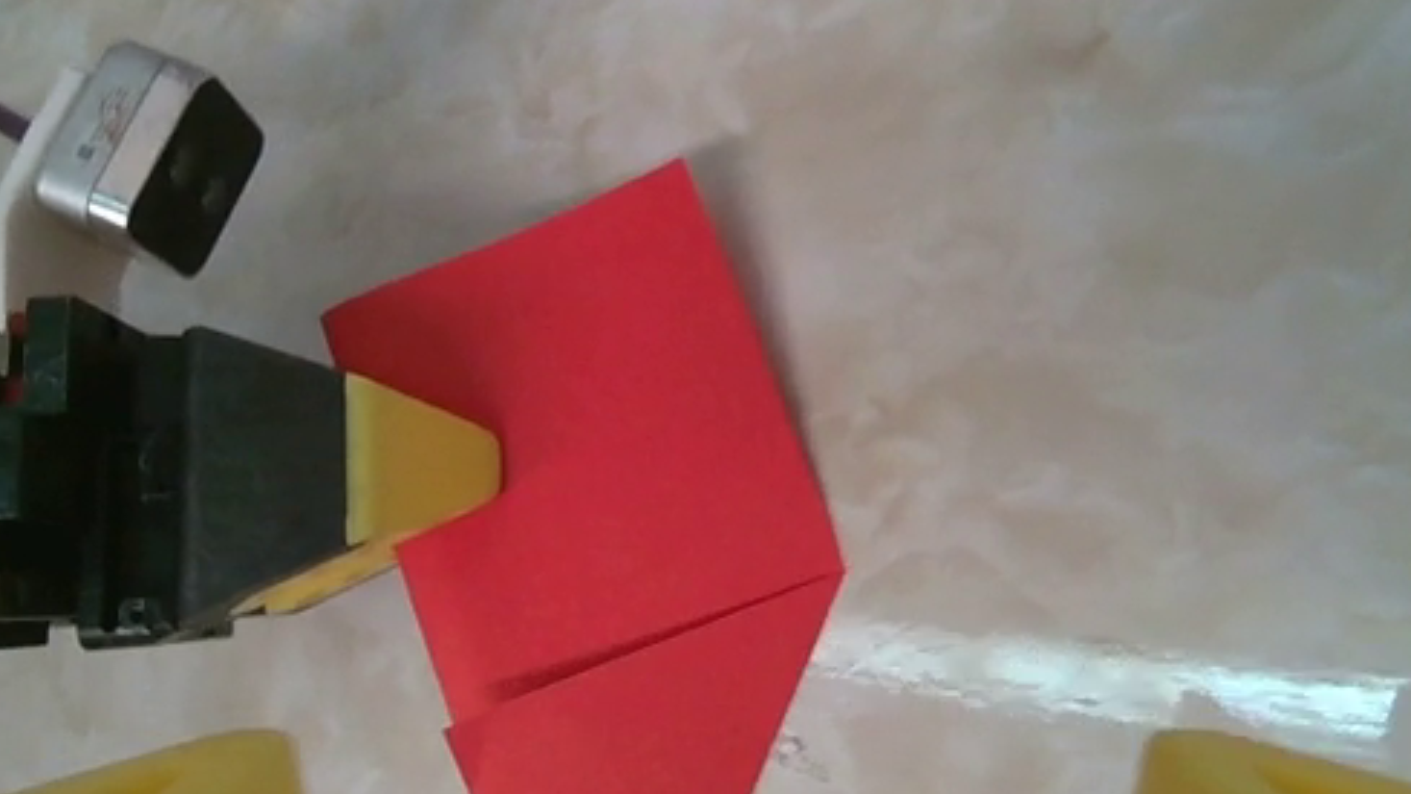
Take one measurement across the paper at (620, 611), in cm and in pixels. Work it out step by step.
True span ≈ 9.1 cm
Endpoints: (439, 679), (831, 534)
Span in pixels = √((831 - 439)² + (679 - 534)²) = 418 px
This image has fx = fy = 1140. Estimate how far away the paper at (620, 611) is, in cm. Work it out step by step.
Distance from the camera = focal length × true span / span in pixels = 1140 × 9.1 / 418 = 24.8 cm
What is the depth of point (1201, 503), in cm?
19.3
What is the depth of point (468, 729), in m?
0.243
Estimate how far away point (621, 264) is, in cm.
25.0
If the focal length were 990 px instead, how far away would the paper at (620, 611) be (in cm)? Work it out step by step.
Distance from the camera = focal length × true span / span in pixels = 990 × 9.1 / 418 = 21.6 cm
